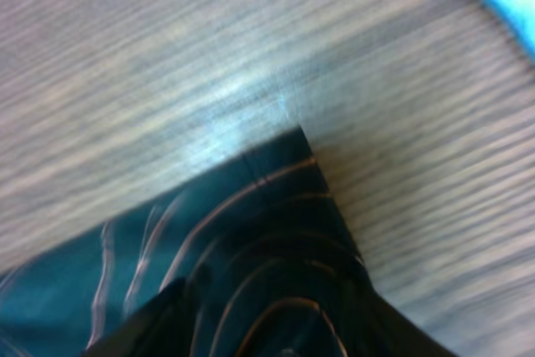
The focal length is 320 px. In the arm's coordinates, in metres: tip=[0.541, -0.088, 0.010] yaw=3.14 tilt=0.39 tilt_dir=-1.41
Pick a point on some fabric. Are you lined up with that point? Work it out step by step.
Fabric: at (228, 259)
Spot straight below the gripper: (268, 279)
Error right in the picture ≈ -0.014 m
Error up in the picture ≈ 0.006 m
Picture right, in the arm's axes = (cos(yaw), sin(yaw)) = (cos(3.14), sin(3.14)) = (-1.000, 0.002)
Picture up, in the arm's axes = (-sin(yaw), cos(yaw)) = (-0.002, -1.000)
Move = error right × picture right + error up × picture up = -0.014 × (-1.000, 0.002) + 0.006 × (-0.002, -1.000) = (0.014, -0.006) m
Target = tip + move = (0.541, -0.088) + (0.014, -0.006) = (0.555, -0.094) m
Distance to move = √(0.014² + (-0.006)²) = 0.015 m
Lined up (within 0.02 m)? 0.015 < 0.02, so yes
